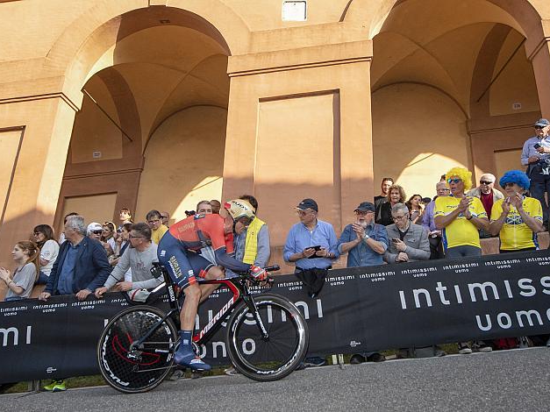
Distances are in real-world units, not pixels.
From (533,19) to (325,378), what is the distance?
817 cm

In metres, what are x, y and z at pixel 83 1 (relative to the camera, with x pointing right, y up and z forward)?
(-3.97, 4.26, 11.03)

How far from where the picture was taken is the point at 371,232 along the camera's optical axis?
6.07 metres

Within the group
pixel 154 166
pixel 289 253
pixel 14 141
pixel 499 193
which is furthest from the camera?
pixel 154 166

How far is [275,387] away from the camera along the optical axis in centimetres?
390

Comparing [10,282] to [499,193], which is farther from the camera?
[499,193]

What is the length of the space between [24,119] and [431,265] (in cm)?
828

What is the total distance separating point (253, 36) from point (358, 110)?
2.58 meters

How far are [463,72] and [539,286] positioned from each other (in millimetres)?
9416

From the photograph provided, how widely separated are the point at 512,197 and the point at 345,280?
6.80 ft

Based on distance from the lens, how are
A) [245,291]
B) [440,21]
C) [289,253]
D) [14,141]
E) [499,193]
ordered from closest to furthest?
[245,291]
[289,253]
[499,193]
[14,141]
[440,21]

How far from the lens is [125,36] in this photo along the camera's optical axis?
11.2m

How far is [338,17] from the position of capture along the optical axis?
998 centimetres

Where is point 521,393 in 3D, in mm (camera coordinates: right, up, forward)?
(1459, -1109, 3168)

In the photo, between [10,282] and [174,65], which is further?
[174,65]

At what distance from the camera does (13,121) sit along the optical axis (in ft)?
33.6

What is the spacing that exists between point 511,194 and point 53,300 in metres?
5.20

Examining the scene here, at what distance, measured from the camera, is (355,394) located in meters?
3.47

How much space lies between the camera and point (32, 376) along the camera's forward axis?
18.8 ft

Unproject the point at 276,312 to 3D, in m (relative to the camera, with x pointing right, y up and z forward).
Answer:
(0.01, -0.88, 4.39)

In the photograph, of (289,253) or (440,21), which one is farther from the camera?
(440,21)

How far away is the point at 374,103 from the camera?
47.1 feet

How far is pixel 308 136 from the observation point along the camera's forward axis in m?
9.19
